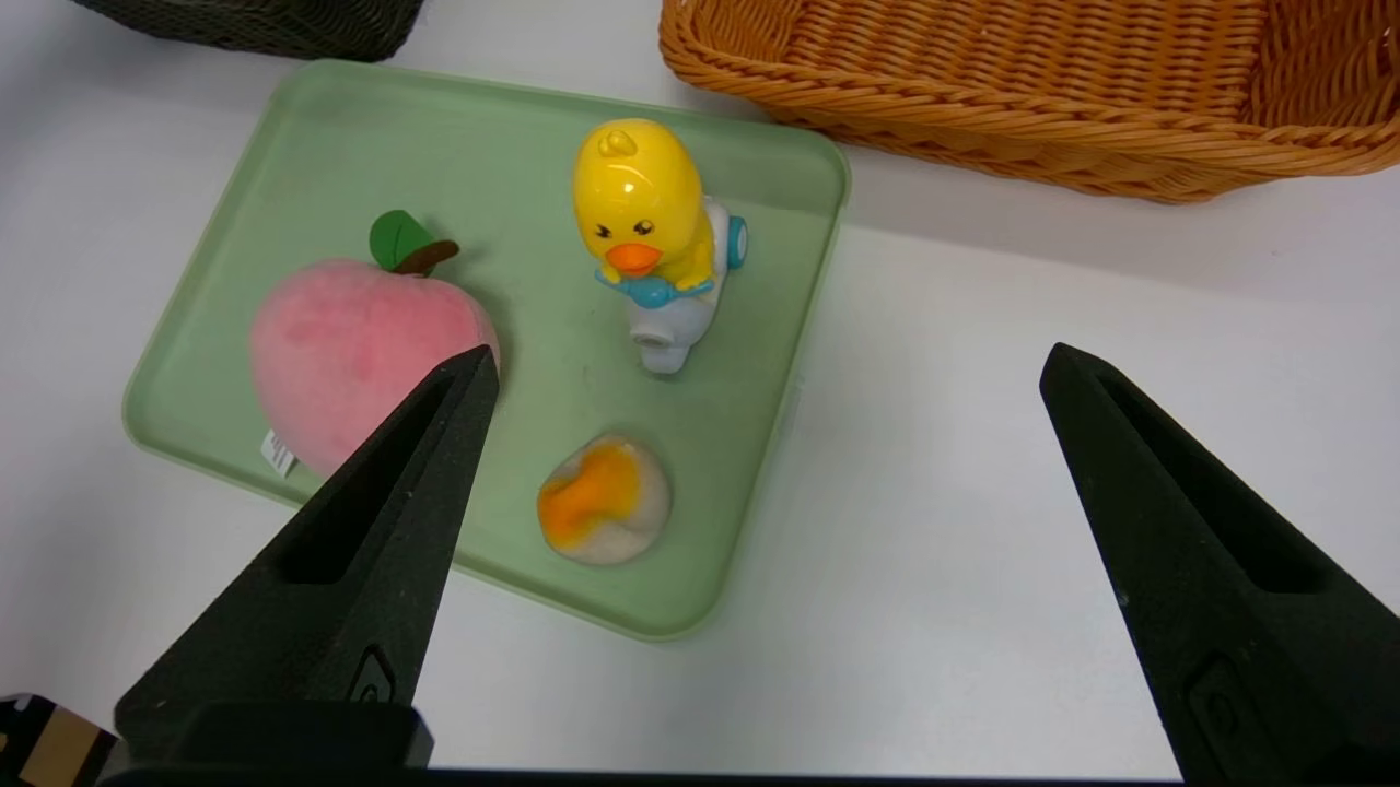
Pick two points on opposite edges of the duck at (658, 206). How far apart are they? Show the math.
Real span ≈ 5.1 cm
Opposite edges: (578, 224), (704, 196)
Apparent span = √((704 − 578)² + (224 − 196)²) = 129 px
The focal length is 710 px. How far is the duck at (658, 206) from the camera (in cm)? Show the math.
Depth = focal length × real span ÷ apparent span = 710 × 5.1 ÷ 129 = 28.1 cm
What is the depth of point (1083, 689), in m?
0.291
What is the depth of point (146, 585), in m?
0.394
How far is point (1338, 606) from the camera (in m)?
0.071
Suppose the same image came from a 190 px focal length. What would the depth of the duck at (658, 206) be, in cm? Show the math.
Depth = focal length × real span ÷ apparent span = 190 × 5.1 ÷ 129 = 7.5 cm
